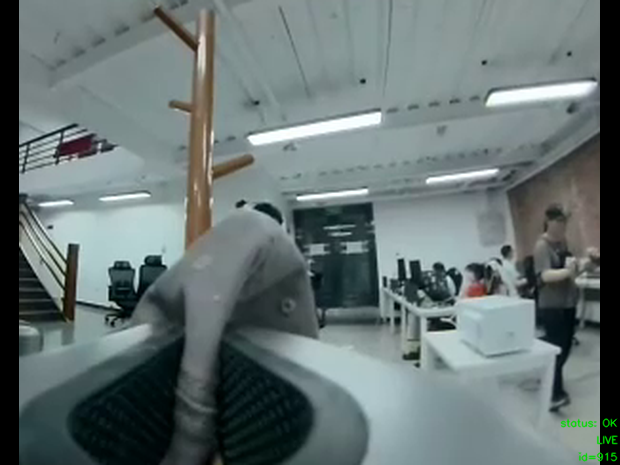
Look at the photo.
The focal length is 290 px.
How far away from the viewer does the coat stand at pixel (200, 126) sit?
0.34 meters
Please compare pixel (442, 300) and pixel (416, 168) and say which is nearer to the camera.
pixel (442, 300)
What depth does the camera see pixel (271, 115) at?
2.87 meters
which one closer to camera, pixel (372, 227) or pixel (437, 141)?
pixel (437, 141)
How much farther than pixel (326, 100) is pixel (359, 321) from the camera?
3.01 meters
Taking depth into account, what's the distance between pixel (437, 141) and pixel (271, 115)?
2.46 meters
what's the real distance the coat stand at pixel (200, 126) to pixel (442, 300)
3.44 meters
